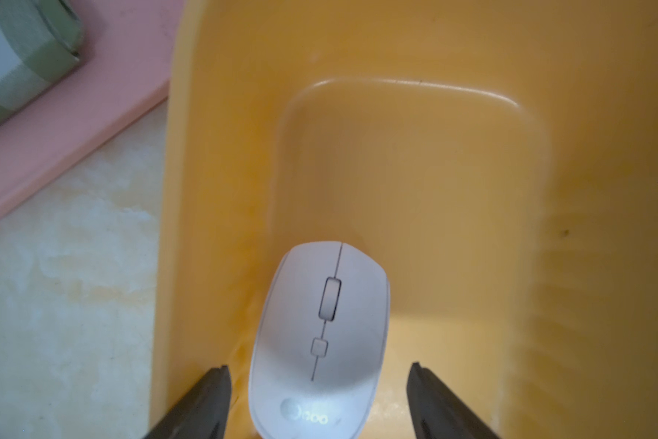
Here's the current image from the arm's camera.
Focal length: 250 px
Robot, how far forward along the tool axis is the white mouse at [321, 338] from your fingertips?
The white mouse at [321, 338] is 1.2 centimeters ahead.
